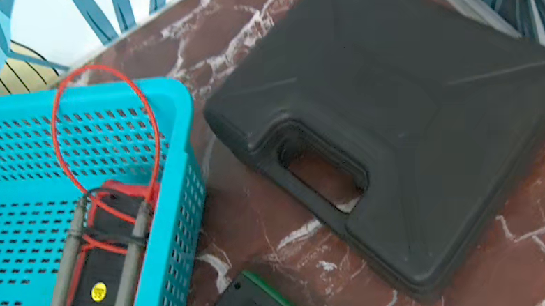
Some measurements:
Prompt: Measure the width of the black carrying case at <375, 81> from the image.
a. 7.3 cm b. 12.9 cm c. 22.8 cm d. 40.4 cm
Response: c. 22.8 cm

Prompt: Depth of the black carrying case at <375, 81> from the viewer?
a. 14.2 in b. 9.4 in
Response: a. 14.2 in

